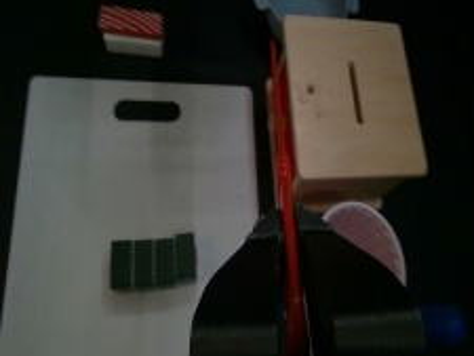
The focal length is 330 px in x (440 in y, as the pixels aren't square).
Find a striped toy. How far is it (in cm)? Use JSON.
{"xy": [131, 20], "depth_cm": 41.1}
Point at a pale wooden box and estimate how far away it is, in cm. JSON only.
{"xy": [357, 106], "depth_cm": 37.5}
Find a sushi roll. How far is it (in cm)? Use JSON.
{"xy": [152, 262], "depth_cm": 35.5}
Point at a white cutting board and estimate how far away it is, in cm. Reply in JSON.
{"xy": [85, 211], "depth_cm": 37.6}
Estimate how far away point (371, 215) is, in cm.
35.6
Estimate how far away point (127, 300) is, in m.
0.365
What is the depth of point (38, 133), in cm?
38.3
